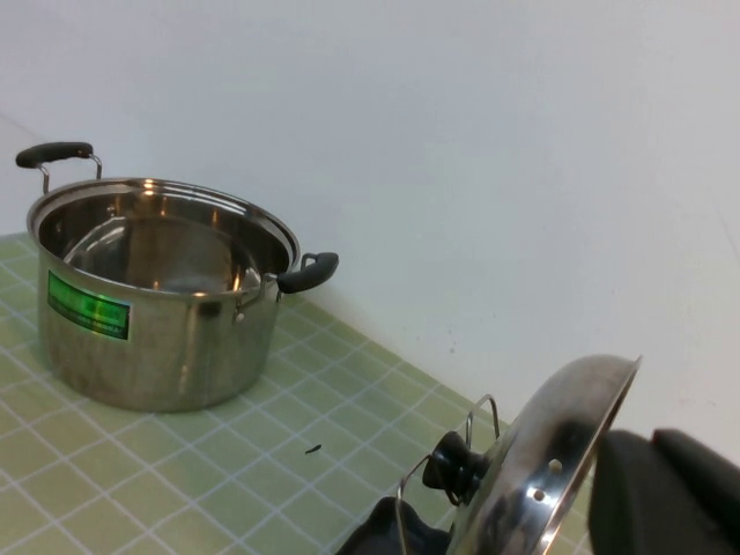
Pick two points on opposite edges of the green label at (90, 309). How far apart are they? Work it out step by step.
Actual size ≈ 7.0 cm
Endpoints: (48, 291), (128, 326)
Apparent size = √((128 − 48)² + (326 − 291)²) = 87 px
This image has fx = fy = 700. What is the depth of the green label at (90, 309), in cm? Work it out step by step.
Distance = focal length × actual size ÷ apparent size = 700 × 7.0 ÷ 87 = 56.3 cm
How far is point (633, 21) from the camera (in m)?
0.553
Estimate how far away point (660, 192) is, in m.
0.586
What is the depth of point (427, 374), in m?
0.783
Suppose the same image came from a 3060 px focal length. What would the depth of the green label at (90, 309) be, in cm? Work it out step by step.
Distance = focal length × actual size ÷ apparent size = 3060 × 7.0 ÷ 87 = 246.2 cm
